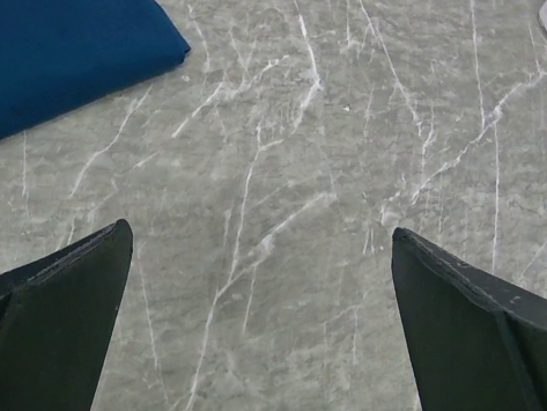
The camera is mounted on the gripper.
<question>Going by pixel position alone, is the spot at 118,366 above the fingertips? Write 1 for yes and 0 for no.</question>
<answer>0</answer>
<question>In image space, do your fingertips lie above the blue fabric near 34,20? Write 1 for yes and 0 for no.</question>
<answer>0</answer>
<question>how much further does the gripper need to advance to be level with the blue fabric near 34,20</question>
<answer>about 0.28 m</answer>
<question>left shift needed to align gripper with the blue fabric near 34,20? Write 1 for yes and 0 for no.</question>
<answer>1</answer>
